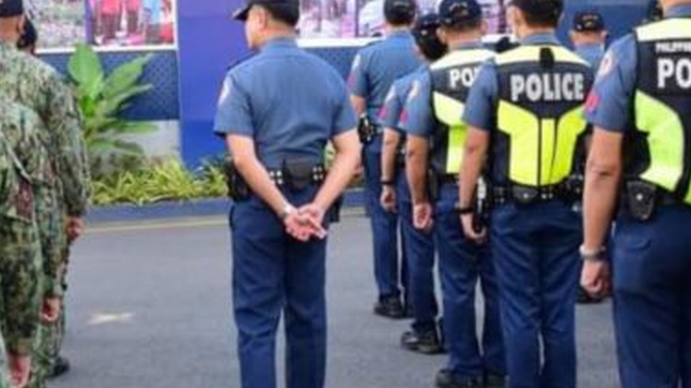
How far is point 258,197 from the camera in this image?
17.6ft

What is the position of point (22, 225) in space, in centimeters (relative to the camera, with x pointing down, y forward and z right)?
(10, 384, -103)

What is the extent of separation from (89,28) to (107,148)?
1.53 m

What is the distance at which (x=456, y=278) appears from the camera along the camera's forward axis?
6680 millimetres

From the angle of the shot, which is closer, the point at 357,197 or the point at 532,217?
the point at 532,217

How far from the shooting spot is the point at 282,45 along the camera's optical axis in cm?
549

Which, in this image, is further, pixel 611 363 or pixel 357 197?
pixel 357 197

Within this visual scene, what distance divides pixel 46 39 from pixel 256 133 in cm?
947

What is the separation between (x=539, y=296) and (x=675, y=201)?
5.09 feet

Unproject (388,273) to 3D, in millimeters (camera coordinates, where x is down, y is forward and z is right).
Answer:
(553, 8629, 299)

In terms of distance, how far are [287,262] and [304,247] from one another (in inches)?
4.3

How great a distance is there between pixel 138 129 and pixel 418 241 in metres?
7.27

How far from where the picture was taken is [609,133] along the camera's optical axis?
4453 millimetres

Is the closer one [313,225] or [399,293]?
[313,225]

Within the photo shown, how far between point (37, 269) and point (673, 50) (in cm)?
231

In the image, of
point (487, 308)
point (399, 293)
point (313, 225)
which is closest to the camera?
point (313, 225)

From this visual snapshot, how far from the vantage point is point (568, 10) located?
15.2m

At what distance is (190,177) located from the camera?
556 inches

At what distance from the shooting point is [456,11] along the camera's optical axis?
6.73 metres

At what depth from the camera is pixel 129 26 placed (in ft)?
47.7

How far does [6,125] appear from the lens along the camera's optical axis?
4.61 meters

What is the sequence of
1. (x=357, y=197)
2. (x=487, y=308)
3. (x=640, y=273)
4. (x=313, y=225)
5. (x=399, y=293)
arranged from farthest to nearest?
(x=357, y=197) → (x=399, y=293) → (x=487, y=308) → (x=313, y=225) → (x=640, y=273)

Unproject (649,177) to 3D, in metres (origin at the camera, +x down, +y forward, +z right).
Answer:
(-0.06, 4.41, 1.07)
